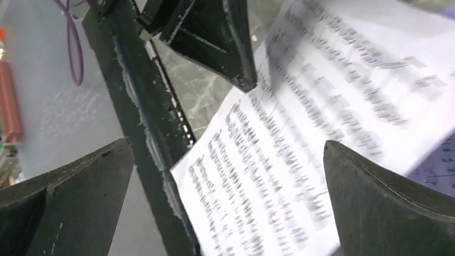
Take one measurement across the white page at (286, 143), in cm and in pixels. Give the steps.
Real size ≈ 31.9 cm
Endpoints: (196, 233), (422, 11)
Apparent size = √((422 - 196)² + (233 - 11)²) = 317 px
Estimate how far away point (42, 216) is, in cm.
8.2
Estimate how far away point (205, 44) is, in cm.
27.0
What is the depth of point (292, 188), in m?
0.30
